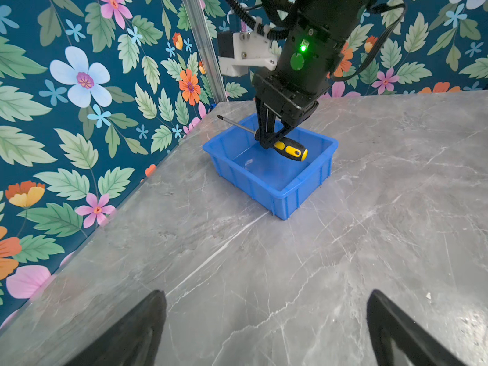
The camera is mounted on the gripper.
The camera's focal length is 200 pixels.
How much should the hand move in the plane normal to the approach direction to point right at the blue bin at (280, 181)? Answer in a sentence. To center the blue bin at (280, 181) on the tool axis, the gripper moves 0.9 in to the right and 2.9 in down.
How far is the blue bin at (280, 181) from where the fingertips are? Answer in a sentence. The blue bin sits 11.1 in from the gripper's fingertips.
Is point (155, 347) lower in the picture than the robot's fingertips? Yes.
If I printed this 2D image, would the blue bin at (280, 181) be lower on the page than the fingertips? No.
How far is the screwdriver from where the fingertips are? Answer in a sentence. The screwdriver sits 9.1 in from the gripper's fingertips.
